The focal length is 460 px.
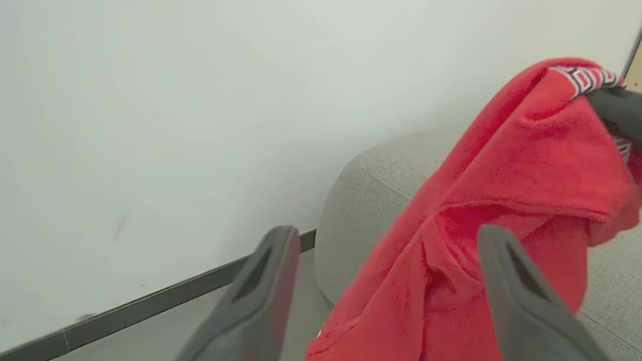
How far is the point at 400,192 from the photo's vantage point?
1.844 ft

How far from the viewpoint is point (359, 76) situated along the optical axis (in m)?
0.84

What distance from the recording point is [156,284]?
2.629 feet

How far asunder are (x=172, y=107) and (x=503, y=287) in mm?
643

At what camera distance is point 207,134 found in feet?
2.36

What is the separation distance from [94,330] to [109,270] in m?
0.11

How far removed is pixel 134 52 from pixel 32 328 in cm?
41.9

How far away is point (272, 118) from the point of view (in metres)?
0.78

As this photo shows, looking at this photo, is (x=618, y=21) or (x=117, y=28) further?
(x=618, y=21)

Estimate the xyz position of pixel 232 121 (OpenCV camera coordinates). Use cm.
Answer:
(-13.2, -9.1, 73.4)

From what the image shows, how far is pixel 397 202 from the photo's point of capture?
0.56 m

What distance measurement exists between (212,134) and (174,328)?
1.083 feet

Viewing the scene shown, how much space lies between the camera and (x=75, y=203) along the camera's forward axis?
653 millimetres

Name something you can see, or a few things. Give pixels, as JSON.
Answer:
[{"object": "garment", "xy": [435, 319]}]

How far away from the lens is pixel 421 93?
975 millimetres

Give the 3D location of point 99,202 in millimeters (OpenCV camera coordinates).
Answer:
(-296, 30, 672)

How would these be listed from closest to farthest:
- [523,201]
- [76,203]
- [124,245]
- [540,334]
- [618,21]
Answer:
[540,334] < [523,201] < [76,203] < [124,245] < [618,21]
